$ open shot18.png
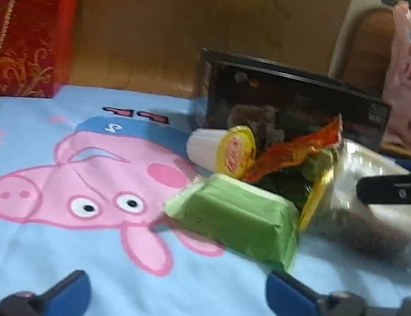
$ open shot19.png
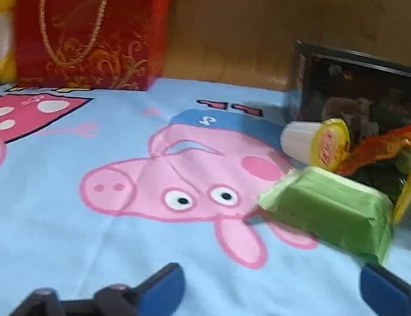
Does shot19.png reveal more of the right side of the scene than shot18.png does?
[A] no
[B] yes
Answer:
A
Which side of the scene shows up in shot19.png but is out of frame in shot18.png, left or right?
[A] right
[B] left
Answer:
B
